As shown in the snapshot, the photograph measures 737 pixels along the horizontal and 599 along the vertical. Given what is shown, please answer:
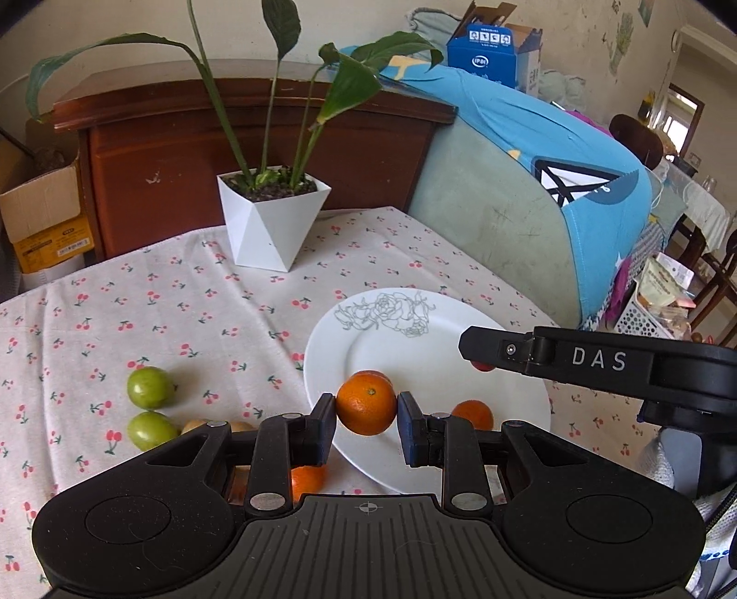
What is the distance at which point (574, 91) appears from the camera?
89.2 centimetres

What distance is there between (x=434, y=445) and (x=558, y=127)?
16.22 inches

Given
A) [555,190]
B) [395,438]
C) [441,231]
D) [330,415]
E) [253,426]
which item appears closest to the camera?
[330,415]

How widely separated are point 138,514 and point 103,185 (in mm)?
321

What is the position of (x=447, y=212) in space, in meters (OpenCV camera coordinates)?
(0.118, -0.163, 0.502)

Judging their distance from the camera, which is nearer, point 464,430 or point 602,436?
point 464,430

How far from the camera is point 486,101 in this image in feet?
1.272

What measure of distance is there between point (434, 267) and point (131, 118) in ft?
1.182

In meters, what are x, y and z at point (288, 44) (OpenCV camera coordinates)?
(-0.077, -0.257, 0.241)

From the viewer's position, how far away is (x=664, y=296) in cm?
85.5

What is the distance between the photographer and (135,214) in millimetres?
276

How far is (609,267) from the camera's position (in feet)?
1.126

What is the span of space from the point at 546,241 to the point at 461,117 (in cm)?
21.9

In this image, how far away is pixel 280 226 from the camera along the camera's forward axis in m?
0.295

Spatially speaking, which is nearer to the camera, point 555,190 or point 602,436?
point 602,436

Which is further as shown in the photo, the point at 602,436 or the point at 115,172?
the point at 602,436

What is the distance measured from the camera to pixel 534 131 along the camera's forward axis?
353 mm

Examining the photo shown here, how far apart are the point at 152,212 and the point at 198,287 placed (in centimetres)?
10.0

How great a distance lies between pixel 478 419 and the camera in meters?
0.217

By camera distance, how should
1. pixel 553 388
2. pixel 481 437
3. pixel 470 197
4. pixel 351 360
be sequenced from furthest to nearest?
pixel 470 197
pixel 553 388
pixel 351 360
pixel 481 437

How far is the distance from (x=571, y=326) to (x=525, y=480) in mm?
422

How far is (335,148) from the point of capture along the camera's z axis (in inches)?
14.87

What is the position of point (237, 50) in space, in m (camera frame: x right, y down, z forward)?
(-0.269, -0.543, 0.501)
